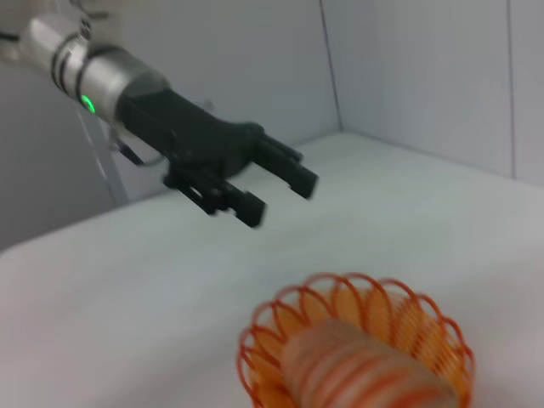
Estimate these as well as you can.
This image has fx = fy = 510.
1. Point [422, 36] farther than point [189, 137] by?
0.267m
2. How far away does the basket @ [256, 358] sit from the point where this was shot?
0.357m
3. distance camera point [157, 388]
0.402m
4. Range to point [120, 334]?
0.487m
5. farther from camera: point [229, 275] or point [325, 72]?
Point [325, 72]
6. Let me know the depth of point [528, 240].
0.477m
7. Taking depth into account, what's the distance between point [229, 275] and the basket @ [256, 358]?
0.192m
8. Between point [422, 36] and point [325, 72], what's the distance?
0.279m
